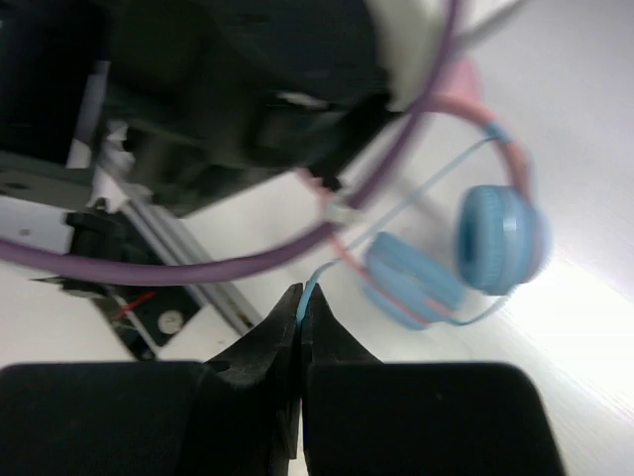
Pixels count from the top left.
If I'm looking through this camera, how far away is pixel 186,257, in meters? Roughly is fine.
Approx. 0.51 meters.
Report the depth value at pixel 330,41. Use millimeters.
Approx. 106 millimeters.
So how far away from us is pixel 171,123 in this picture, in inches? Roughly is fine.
Approx. 5 inches.
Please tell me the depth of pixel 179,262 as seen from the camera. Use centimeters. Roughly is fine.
Approx. 51 centimeters.
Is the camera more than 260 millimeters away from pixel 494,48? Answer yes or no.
Yes.
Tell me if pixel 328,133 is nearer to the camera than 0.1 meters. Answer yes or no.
No.
